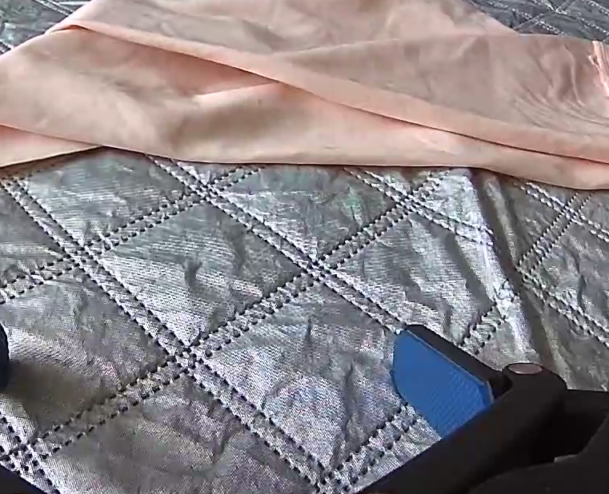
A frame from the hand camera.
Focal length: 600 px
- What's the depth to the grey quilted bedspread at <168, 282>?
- Approximately 174 millimetres.
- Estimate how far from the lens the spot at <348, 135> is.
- Around 234 millimetres.
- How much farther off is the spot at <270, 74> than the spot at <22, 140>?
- Estimated 31 millimetres.
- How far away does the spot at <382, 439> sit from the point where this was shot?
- It's about 145 millimetres away.
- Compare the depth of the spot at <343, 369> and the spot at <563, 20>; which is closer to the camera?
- I'd say the spot at <343, 369>.
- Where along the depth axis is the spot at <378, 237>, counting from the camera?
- Maybe 199 millimetres.
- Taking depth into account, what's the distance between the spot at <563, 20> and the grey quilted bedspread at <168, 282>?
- It comes to 375 millimetres.
